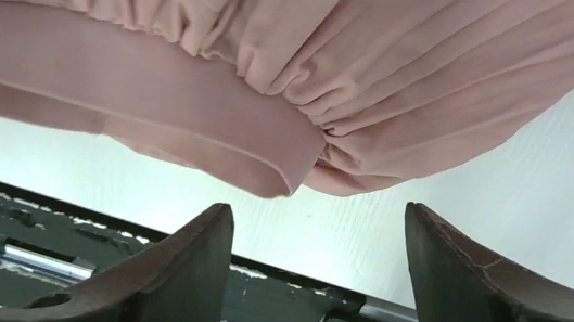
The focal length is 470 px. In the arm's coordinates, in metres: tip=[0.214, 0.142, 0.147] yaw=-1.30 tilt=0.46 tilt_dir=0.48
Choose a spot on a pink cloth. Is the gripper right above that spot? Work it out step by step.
Pink cloth: at (319, 42)
Spot straight below the gripper: (338, 114)
Gap right in the image ≈ -0.009 m
Gap up in the image ≈ 0.035 m
Image right, in the arm's axes = (cos(yaw), sin(yaw)) = (cos(-1.30), sin(-1.30)) = (0.267, -0.964)
Image up, in the arm's axes = (-sin(yaw), cos(yaw)) = (0.964, 0.267)
Move = gap right × image right + gap up × image up = -0.009 × (0.267, -0.964) + 0.035 × (0.964, 0.267) = (0.031, 0.018) m
Goal = tip + move = (0.214, 0.142) + (0.031, 0.018) = (0.245, 0.160) m
Length of the move = √(0.031² + 0.018²) = 0.036 m
Lined up (within 0.02 m)? 0.036 ≥ 0.02, so no
